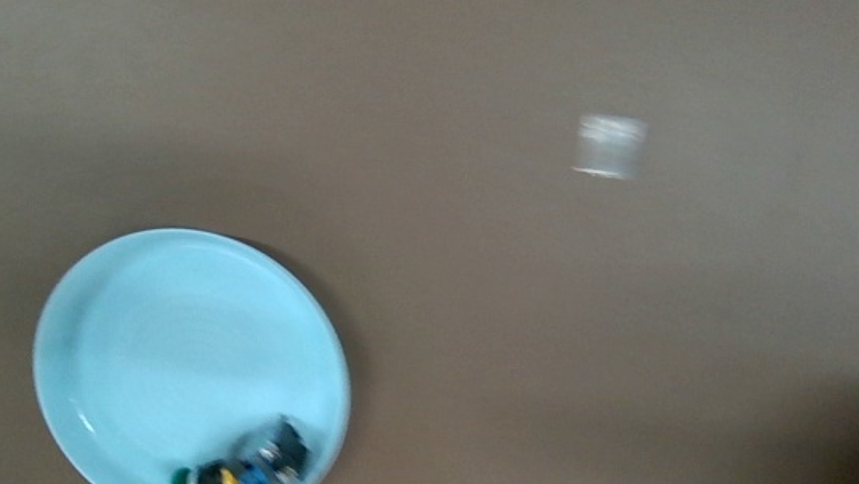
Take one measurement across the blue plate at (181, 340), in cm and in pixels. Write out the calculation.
Actual size ≈ 18.5 cm
Edges: (39, 396), (339, 348)
Size in pixels = sqrt((339 - 39)^2 + (396 - 348)^2) = 304 px
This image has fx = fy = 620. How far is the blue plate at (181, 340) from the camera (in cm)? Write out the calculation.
Depth = focal length * actual size / size in pixels = 620 * 18.5 / 304 = 37.7 cm
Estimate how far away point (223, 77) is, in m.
0.331
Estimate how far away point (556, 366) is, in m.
0.357
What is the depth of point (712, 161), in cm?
32.1
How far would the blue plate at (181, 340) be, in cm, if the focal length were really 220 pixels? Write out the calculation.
Depth = focal length * actual size / size in pixels = 220 * 18.5 / 304 = 13.4 cm
